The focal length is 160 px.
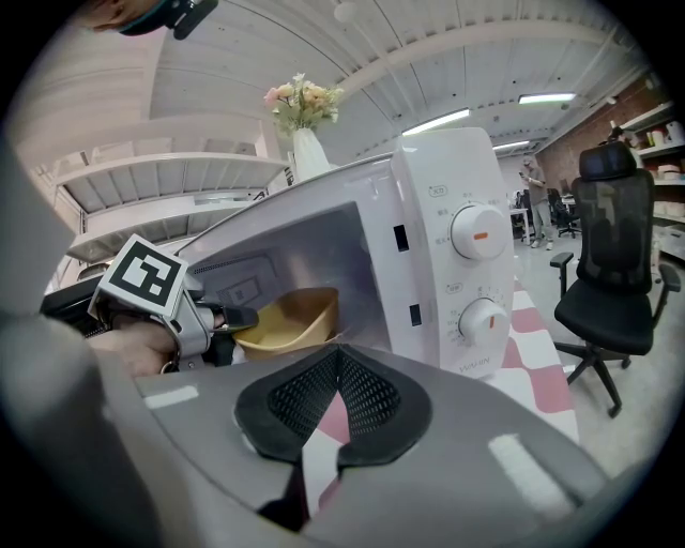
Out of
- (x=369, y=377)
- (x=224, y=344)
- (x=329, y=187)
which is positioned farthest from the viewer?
(x=224, y=344)

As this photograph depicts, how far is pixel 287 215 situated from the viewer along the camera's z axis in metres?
0.15

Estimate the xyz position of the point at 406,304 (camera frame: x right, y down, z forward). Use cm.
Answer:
(6.4, 3.6, 15.2)

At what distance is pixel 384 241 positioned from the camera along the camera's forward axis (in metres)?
0.14

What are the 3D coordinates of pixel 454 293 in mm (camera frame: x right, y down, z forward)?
(89, 20, 112)

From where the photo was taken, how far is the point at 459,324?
0.12 metres

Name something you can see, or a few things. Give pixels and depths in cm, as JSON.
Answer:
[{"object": "container", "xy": [288, 318], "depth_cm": 25.0}]

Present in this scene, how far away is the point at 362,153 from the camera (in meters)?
3.34

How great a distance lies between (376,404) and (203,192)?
6.566ft

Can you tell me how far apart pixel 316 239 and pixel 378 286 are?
29.9 centimetres

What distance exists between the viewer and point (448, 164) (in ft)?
0.30

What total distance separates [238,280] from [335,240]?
10.13 inches

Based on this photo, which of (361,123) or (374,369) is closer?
(374,369)

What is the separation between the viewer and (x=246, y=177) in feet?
4.45

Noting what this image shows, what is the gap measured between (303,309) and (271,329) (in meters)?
0.06

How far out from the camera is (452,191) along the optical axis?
95 mm

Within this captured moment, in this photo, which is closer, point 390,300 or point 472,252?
point 472,252

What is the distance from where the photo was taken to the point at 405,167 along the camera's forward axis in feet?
0.34
